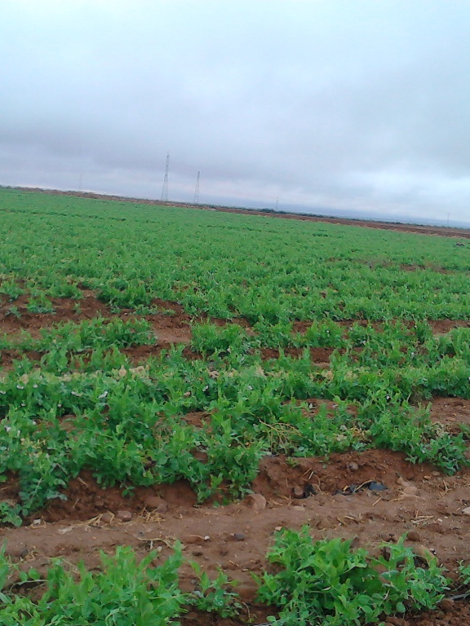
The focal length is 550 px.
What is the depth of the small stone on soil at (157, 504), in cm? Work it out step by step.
Edge pixels: (145, 504), (167, 504)
Real size ≈ 15.6 cm
Size in the image = 167 - 145 = 22 px
Depth = focal length · real size / size in the image = 550 · 15.6 / 22 = 390.0 cm
